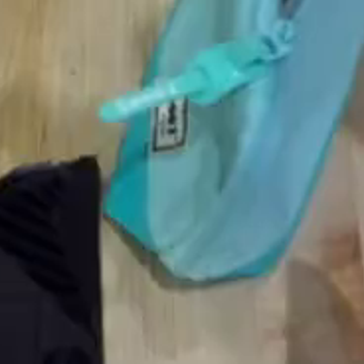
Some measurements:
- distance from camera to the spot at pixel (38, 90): 0.33 meters
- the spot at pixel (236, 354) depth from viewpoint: 0.30 meters
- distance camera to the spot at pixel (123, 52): 0.35 meters
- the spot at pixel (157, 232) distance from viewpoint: 0.28 meters
